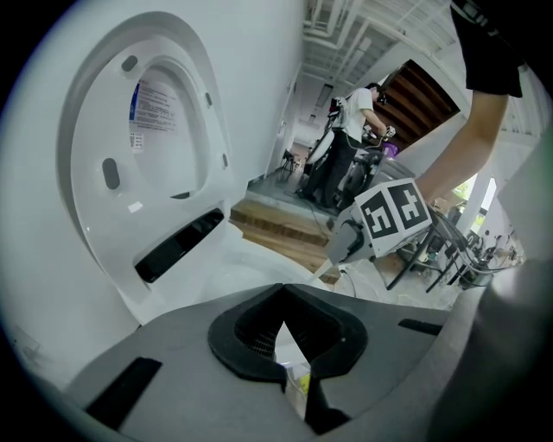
1. Can you tell me whether point (389,215) or point (184,249) is closer to the camera?
point (389,215)
2. Along the viewing direction, how far away is point (218,325)?
approx. 5.0 cm
3. Find the distance between point (303,297) and the camera.
approx. 8.2 cm
